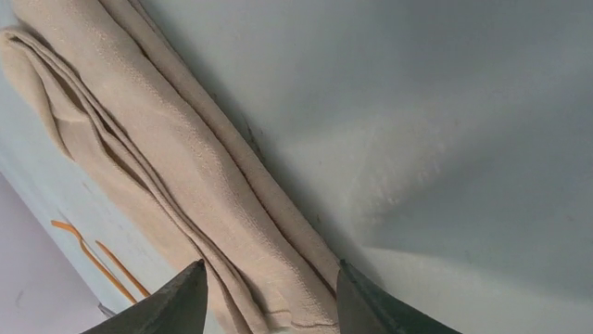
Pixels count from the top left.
sideways move to the cloth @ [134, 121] - 70 millimetres left
